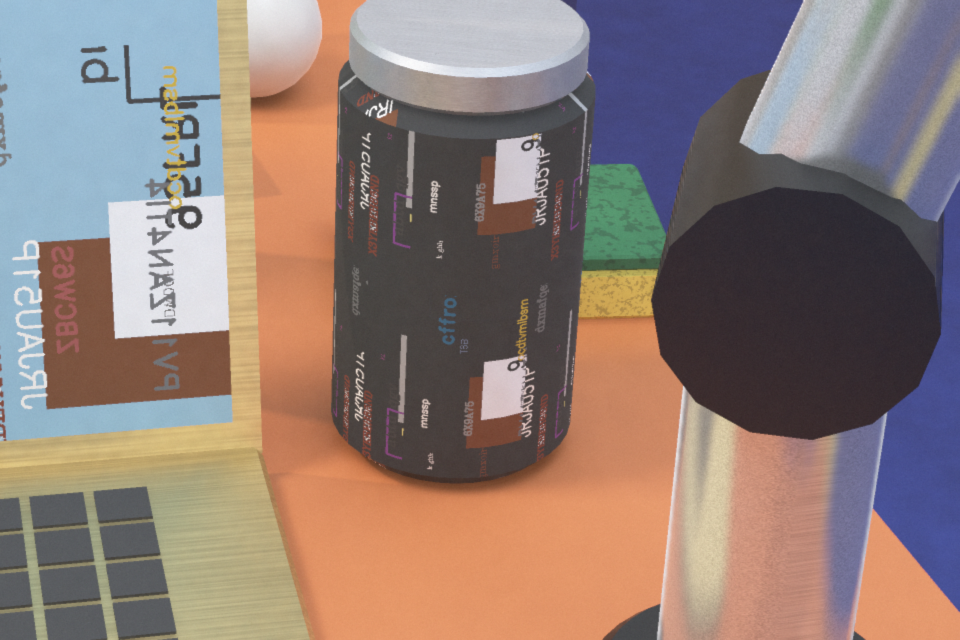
Estimate how far from the lens the point at column 491, row 53 is. Answer in inches.
=> 28.2
Estimate how far from the lens the jar @ column 459, row 233 is. Answer in inches.
=> 28.6
Estimate how far from the lens the point at column 258, row 629 is. Answer in inches.
=> 27.1
Estimate how far from the lens the point at column 319, row 284 is. Answer in inches.
=> 34.9
Estimate how far from the lens the point at column 599, row 145 is. Answer in inches.
=> 111.6
Estimate how far from the lens the point at column 159, row 520 is. Answer in inches.
=> 28.8
The jar @ column 459, row 233 from the point at column 595, row 185, distance (inches)?
=> 7.4
